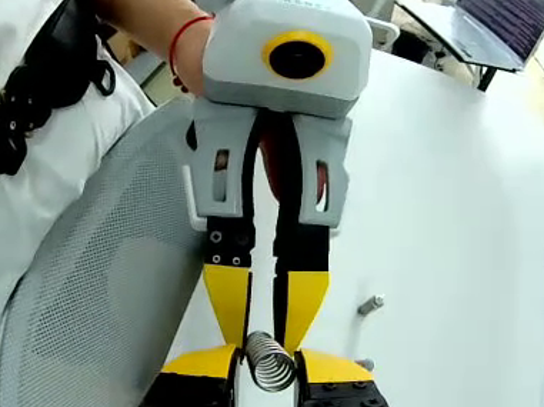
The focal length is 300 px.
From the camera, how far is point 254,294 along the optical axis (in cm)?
34.4

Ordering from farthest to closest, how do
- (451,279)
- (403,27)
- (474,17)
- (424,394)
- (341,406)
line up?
(403,27), (474,17), (451,279), (424,394), (341,406)

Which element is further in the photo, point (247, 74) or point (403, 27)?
point (403, 27)

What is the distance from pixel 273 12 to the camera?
9.3cm

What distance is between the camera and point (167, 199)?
34.9 centimetres

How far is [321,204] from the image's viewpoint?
0.466ft

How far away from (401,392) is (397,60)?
0.696 meters

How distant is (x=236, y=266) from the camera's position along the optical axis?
127 mm

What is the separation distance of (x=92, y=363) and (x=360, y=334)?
0.990 ft

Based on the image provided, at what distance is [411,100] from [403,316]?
1.435ft

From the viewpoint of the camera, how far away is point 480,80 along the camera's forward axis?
2.390 feet

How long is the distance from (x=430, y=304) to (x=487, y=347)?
0.121 meters

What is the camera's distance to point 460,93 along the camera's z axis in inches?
23.77

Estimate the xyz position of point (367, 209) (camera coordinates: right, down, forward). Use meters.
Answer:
(0.135, 0.008, 0.414)

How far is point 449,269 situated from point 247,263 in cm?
36.2

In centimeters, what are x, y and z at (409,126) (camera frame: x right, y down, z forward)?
(25.7, -14.4, 51.4)

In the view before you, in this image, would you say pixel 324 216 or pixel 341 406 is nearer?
pixel 341 406

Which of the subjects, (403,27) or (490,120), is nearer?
(490,120)

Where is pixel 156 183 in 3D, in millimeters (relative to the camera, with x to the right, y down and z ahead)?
(-134, -23, 333)

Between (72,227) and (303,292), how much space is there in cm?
23.6

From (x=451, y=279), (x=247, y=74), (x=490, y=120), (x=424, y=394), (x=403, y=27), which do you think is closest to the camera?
(x=247, y=74)

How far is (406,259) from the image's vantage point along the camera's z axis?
37.6 cm

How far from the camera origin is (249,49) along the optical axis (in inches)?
4.21
